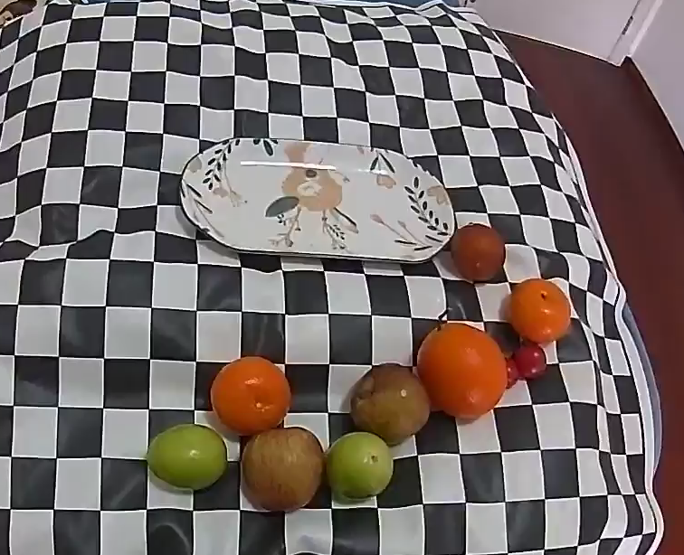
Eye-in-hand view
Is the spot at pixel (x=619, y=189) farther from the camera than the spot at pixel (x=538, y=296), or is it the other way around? the spot at pixel (x=619, y=189)
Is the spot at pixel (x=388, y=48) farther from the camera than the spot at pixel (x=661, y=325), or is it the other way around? the spot at pixel (x=661, y=325)
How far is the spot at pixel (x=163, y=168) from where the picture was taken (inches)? around 21.3 inches
